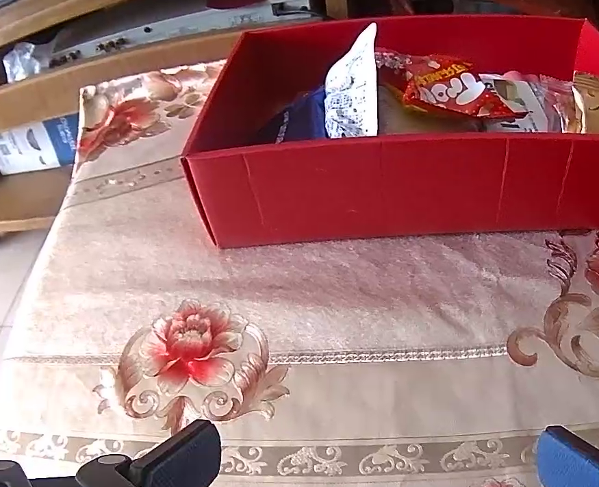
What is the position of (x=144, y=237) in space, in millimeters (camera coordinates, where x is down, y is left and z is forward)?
(-6, 104, 332)

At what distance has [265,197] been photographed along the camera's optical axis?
0.28m

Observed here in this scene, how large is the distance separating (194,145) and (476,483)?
0.22 meters

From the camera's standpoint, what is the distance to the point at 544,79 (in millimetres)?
366

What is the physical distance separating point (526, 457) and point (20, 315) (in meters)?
0.31

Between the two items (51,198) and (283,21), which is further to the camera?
(51,198)

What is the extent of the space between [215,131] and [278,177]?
6.7 centimetres

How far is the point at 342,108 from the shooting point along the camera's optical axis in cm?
28.0

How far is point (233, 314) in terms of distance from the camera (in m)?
0.27

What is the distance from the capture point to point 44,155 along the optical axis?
2.312 ft

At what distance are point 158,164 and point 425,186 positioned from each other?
8.76 inches

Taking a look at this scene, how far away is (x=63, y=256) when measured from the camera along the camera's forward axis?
13.24 inches

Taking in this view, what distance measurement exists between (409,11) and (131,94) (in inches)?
11.47

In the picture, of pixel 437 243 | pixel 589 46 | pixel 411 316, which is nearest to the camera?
pixel 411 316

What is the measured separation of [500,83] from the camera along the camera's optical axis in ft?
1.06

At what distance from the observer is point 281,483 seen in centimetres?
20.3

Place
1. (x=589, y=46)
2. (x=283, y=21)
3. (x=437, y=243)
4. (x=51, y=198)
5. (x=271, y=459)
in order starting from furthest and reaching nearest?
(x=51, y=198), (x=283, y=21), (x=589, y=46), (x=437, y=243), (x=271, y=459)

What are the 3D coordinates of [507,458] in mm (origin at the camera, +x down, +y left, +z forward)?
(91, -88, 192)

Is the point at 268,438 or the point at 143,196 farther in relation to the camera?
the point at 143,196

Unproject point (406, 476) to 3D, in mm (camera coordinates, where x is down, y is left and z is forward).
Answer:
(97, -43, 196)

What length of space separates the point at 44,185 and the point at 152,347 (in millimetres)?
545

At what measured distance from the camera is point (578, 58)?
0.36 metres

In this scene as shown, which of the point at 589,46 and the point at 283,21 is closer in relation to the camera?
the point at 589,46
